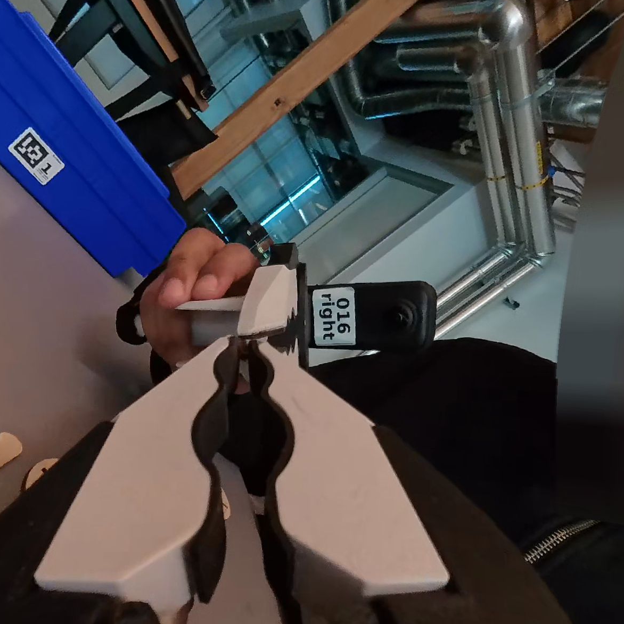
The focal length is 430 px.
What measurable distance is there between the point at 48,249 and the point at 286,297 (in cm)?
27.6

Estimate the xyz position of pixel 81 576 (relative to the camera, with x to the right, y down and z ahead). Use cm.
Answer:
(-3.4, 4.0, 5.4)

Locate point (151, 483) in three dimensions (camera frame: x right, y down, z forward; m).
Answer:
(-0.030, 0.032, 0.073)

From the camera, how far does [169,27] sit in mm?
1452

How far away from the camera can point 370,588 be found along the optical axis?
5.9 cm

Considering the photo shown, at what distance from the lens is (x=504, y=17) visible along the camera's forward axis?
8.165ft

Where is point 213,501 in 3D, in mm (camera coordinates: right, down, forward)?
(-18, 34, 70)

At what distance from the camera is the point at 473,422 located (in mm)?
355

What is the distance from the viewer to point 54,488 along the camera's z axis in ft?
0.225

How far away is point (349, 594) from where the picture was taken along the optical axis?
0.197 feet

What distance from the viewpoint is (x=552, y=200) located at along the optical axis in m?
3.293

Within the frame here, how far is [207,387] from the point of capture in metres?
0.103

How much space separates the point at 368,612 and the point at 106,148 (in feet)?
1.505

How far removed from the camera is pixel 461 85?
10.840 feet
